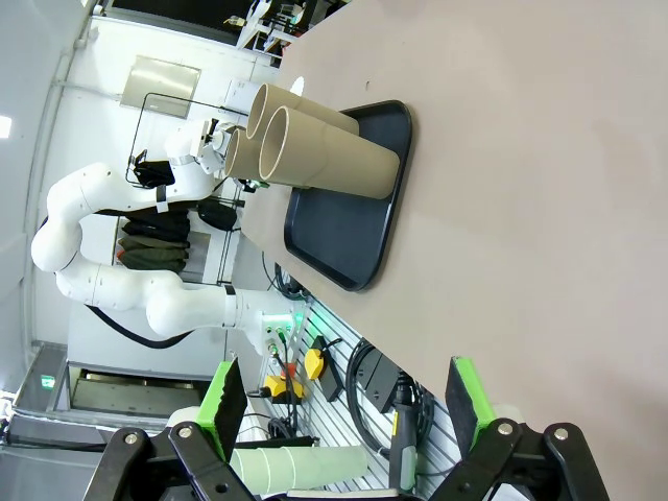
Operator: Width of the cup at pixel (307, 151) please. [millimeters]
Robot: I'd estimate 72 millimeters.
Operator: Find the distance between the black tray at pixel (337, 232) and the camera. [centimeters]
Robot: Close to 58.3 centimeters.
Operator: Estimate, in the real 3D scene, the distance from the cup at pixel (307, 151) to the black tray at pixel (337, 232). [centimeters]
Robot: The distance is about 20.8 centimeters.
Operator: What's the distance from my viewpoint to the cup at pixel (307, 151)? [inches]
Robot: Estimated at 15.3 inches.
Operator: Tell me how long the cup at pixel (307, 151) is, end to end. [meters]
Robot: About 0.171 meters, I think.
